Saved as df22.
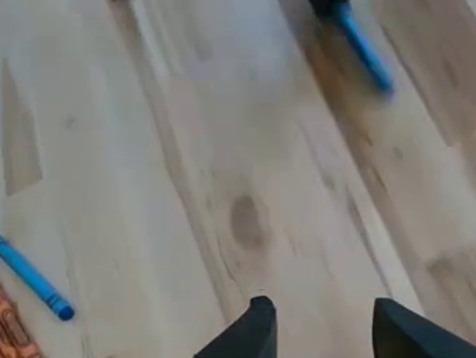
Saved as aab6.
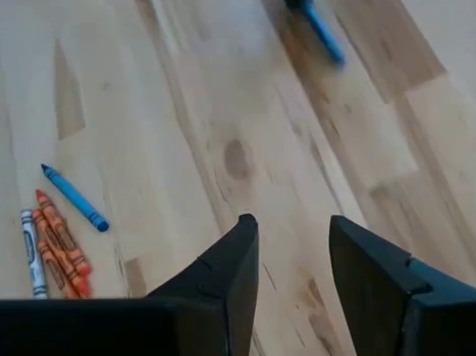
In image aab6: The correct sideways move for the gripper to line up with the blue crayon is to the left.
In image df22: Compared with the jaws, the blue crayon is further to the left in the image.
